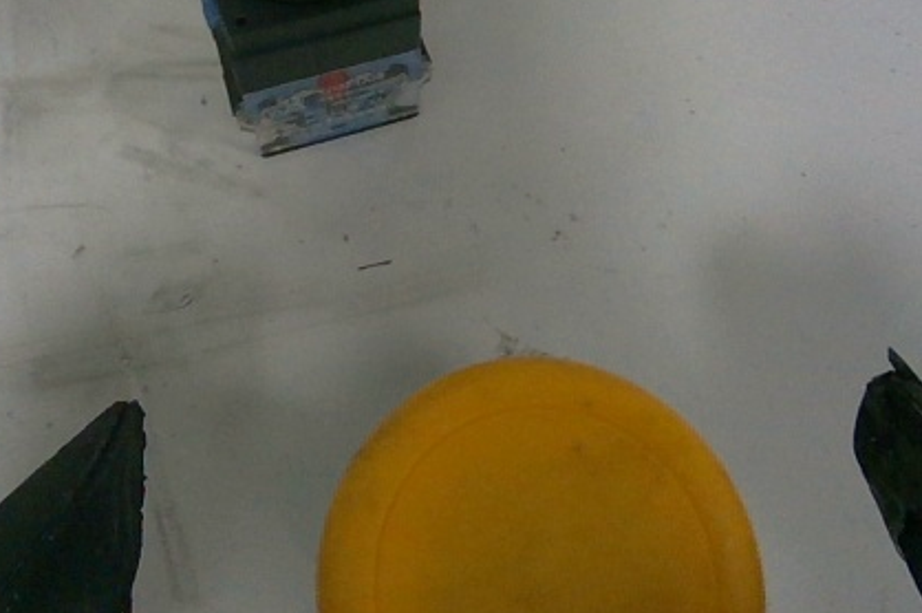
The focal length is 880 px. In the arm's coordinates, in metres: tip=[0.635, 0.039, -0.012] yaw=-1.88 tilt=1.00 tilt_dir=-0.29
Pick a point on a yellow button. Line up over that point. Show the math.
Yellow button: at (543, 539)
Where the gripper would land: (465, 403)
Gap right in the picture ~ 0.005 m
Gap up in the picture ~ -0.016 m
Picture right, in the arm's axes = (cos(yaw), sin(yaw)) = (cos(-1.88), sin(-1.88)) = (-0.304, -0.953)
Picture up, in the arm's axes = (-sin(yaw), cos(yaw)) = (0.953, -0.304)
Move = gap right * picture right + gap up * picture up = 0.005 * (-0.304, -0.953) + (-0.016) * (0.953, -0.304) = (-0.017, 0.000) m
Goal = tip + move = (0.635, 0.039) + (-0.017, 0.000) = (0.618, 0.039) m
Distance to move = sqrt((-0.017)**2 + 0.000**2) = 0.017 m
Already lined up (within 0.02 m)? 0.017 < 0.02, so yes
